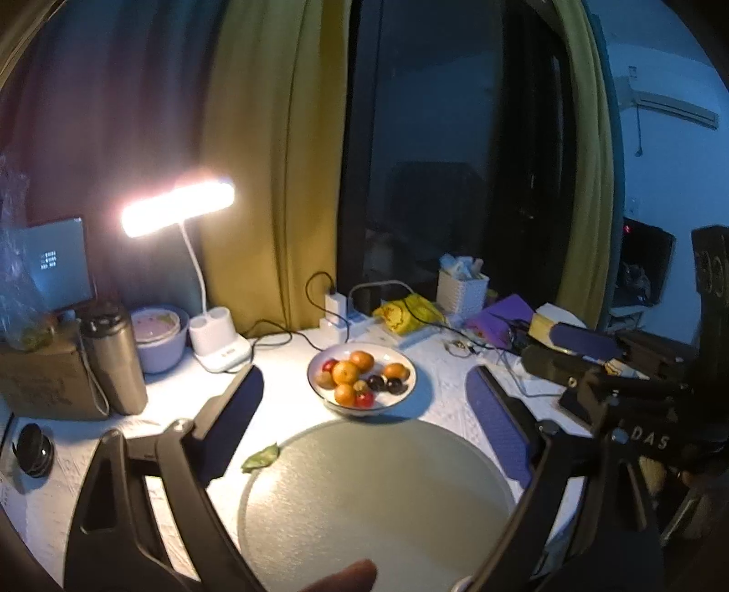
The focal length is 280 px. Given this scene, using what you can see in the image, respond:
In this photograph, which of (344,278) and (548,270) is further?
(548,270)

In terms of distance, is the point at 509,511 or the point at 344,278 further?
the point at 344,278

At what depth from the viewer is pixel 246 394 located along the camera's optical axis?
98mm

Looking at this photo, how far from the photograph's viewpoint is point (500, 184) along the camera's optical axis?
38.59 inches

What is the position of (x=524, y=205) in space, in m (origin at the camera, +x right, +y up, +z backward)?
(0.669, 0.369, -0.975)

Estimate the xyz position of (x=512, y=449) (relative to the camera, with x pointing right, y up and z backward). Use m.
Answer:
(0.049, -0.051, -0.072)

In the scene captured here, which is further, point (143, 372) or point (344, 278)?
point (344, 278)

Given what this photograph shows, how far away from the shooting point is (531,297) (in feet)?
3.495

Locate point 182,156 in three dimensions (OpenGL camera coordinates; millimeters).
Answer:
(-311, 239, -366)

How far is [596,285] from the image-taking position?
85.3 cm

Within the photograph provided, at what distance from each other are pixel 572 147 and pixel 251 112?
1154 millimetres

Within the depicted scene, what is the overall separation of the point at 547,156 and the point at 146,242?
1.376m

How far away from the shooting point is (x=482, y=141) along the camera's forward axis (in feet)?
2.681

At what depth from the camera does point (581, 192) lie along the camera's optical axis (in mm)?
748

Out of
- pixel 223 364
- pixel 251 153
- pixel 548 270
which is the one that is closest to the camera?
pixel 251 153

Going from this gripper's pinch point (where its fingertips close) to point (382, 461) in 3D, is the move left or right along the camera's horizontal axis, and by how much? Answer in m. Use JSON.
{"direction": "right", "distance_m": 0.026}

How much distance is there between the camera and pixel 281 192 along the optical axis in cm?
46.2

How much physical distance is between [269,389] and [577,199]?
1.139 meters

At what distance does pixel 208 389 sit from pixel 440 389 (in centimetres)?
39.0

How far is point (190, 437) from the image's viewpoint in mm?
67

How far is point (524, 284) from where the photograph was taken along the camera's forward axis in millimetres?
1099

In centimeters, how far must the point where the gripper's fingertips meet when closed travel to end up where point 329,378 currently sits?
31.6

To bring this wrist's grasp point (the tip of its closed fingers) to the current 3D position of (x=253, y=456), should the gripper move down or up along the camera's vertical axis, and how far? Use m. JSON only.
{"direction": "down", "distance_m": 0.169}

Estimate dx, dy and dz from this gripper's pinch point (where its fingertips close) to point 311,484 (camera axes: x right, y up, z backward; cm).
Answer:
(-5.9, -18.6, -13.6)

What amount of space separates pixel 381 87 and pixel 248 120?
1.196ft

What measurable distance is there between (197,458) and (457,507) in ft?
0.995

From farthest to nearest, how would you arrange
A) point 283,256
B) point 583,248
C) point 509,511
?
point 583,248 → point 283,256 → point 509,511
